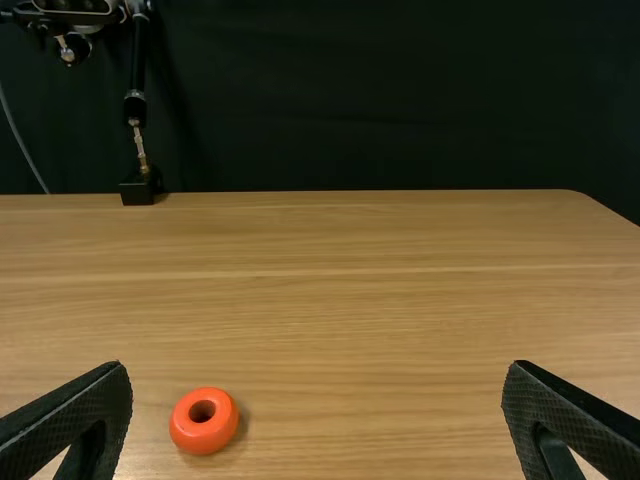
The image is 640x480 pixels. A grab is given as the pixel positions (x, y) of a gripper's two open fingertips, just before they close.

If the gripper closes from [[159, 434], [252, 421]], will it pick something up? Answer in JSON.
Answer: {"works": true}

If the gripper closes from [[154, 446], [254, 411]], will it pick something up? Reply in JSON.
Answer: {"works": true}

